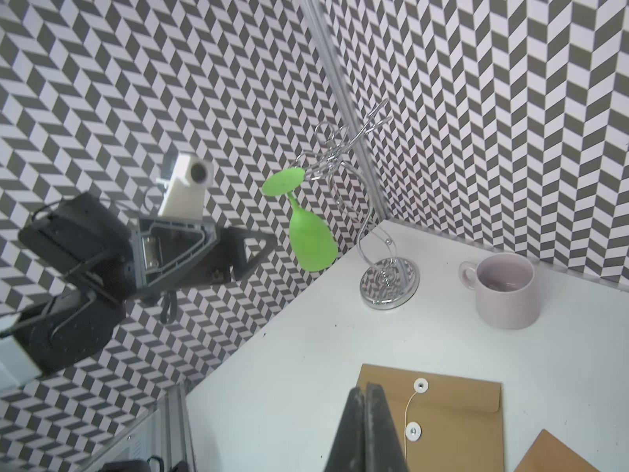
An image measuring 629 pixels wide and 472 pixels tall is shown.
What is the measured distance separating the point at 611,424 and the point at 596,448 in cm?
3.7

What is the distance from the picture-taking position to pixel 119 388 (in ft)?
2.090

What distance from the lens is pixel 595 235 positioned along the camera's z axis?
0.380 metres

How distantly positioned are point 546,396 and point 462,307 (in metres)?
0.182

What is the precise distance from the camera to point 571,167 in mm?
367

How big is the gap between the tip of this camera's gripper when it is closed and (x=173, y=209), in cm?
29.0

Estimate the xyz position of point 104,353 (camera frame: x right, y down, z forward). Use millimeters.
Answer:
(-442, 235, 611)

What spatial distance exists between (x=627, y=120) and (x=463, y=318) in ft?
1.159

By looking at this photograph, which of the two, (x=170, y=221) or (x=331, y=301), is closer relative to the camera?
(x=170, y=221)

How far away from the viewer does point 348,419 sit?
2.86 inches

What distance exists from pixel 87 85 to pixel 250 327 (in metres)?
0.583

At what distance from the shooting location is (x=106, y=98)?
1.734 feet

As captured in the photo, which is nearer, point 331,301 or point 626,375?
point 626,375

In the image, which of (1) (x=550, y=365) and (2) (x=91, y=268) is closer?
(2) (x=91, y=268)

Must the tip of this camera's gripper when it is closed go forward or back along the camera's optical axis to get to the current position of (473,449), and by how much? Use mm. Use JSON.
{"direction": "forward", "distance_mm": 229}

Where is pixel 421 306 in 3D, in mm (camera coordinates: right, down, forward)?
(230, 140, 533)

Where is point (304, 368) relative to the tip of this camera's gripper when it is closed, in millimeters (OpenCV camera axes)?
(-35, 205, 456)

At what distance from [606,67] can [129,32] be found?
0.729 m

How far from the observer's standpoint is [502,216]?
1.673ft

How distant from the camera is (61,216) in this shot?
284 millimetres

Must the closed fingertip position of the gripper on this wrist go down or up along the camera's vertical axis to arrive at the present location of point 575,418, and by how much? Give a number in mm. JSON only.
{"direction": "down", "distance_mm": 168}

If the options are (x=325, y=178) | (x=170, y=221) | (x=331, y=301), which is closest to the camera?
(x=170, y=221)

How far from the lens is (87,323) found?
295 mm

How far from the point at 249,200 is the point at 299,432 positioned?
0.485 metres

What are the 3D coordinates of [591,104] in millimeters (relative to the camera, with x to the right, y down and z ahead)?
(369, -166, 314)

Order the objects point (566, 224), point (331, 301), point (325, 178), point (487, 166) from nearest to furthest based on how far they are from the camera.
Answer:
point (566, 224) → point (487, 166) → point (331, 301) → point (325, 178)

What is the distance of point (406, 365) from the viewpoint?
448mm
